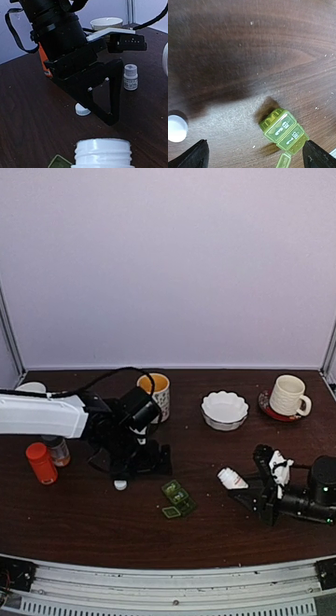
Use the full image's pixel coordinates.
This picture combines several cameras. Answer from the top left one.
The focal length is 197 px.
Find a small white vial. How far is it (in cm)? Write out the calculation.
Pixel: (130, 78)
Edges: (130, 63), (130, 90)
Apparent size = 90 − 63 = 27 px
Physical size ≈ 5.7 cm
Distance = focal length × physical size ÷ apparent size = 197 × 5.7 ÷ 27 = 41.6 cm
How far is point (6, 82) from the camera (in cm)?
50.8
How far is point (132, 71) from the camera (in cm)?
38.7
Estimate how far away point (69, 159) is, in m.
0.291
